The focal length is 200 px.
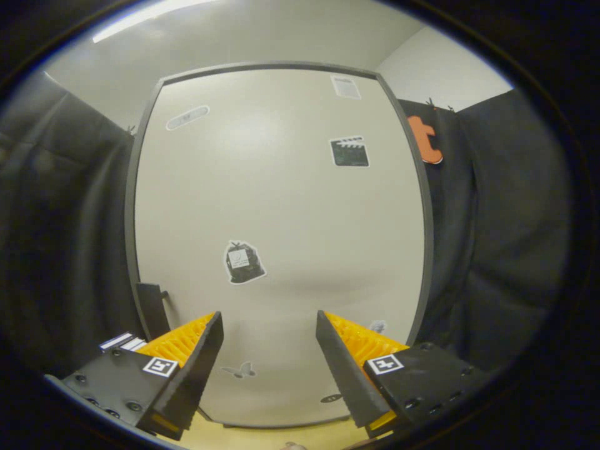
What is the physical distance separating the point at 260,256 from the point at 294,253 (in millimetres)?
32

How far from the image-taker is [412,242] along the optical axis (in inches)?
8.06

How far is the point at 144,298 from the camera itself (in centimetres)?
14.7

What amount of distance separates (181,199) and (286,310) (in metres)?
0.17

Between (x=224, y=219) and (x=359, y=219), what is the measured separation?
13.3cm

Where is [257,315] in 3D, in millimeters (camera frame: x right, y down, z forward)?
(-41, 105, 185)

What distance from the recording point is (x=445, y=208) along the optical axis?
2.289 ft

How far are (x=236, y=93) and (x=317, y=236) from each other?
22.2 centimetres

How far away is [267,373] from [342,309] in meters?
0.13

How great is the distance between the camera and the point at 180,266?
17.9cm

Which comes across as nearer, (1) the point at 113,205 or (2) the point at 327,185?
(2) the point at 327,185

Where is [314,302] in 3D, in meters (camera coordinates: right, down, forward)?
(0.016, 0.089, 0.191)

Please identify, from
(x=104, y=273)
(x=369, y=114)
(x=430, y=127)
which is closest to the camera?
(x=369, y=114)

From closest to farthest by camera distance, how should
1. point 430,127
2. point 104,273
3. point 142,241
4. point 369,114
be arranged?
1. point 142,241
2. point 369,114
3. point 104,273
4. point 430,127

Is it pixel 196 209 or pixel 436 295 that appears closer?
pixel 196 209

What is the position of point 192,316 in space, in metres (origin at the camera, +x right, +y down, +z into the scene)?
(-0.113, 0.112, 0.176)

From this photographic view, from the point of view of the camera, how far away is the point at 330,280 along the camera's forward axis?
194 millimetres

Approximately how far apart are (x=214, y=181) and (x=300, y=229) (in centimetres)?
10.2

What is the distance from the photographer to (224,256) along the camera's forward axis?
7.28 inches

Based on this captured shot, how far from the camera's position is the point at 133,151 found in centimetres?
17.6

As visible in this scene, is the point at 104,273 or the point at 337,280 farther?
the point at 104,273

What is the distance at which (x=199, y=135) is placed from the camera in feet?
0.62

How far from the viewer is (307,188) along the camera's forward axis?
0.20m
